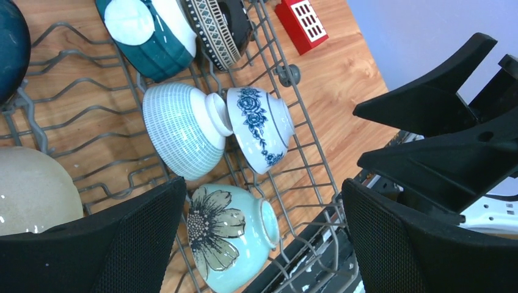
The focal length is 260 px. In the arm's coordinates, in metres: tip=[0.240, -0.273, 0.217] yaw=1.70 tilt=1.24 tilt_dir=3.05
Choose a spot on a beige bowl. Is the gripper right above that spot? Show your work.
Beige bowl: pixel (40, 201)
Where the gripper would land: (169, 206)
Offset right in the image ≈ -0.110 m
Offset up in the image ≈ -0.010 m
Image right, in the arm's axes = (cos(yaw), sin(yaw)) = (cos(1.70), sin(1.70)) = (-0.129, 0.992)
Image up, in the arm's axes = (-sin(yaw), cos(yaw)) = (-0.992, -0.129)
Move = offset right · image right + offset up · image up = -0.110 · (-0.129, 0.992) + (-0.010) · (-0.992, -0.129) = (0.024, -0.108) m
New position = tip + move = (0.240, -0.273) + (0.024, -0.108) = (0.264, -0.381) m
Length of the move = √(0.024² + (-0.108)²) = 0.111 m
Lined up (within 0.02 m)? 0.111 ≥ 0.02, so no
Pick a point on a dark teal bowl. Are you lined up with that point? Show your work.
Dark teal bowl: pixel (159, 58)
Where the gripper would land: (169, 206)
Offset right in the image ≈ -0.049 m
Offset up in the image ≈ 0.133 m
Image right, in the arm's axes = (cos(yaw), sin(yaw)) = (cos(1.70), sin(1.70)) = (-0.129, 0.992)
Image up, in the arm's axes = (-sin(yaw), cos(yaw)) = (-0.992, -0.129)
Move = offset right · image right + offset up · image up = -0.049 · (-0.129, 0.992) + 0.133 · (-0.992, -0.129) = (-0.126, -0.066) m
New position = tip + move = (0.240, -0.273) + (-0.126, -0.066) = (0.114, -0.339) m
Length of the move = √((-0.126)² + (-0.066)²) = 0.142 m
Lined up (within 0.02 m)? 0.142 ≥ 0.02, so no
